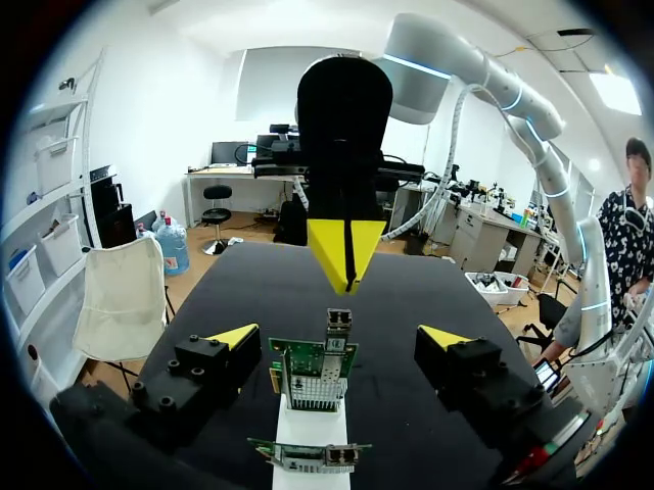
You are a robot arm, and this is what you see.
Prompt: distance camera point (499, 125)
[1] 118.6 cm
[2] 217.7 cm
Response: 2

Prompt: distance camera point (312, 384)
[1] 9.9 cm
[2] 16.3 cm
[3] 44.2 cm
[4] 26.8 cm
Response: 2

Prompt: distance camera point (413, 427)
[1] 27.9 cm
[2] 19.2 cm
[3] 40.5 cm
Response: 2

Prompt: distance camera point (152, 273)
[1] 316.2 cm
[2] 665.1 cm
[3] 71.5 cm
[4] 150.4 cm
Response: 3

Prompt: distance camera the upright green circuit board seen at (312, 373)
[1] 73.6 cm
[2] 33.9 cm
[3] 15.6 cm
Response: 3

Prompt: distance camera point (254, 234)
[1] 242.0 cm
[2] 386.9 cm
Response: 1

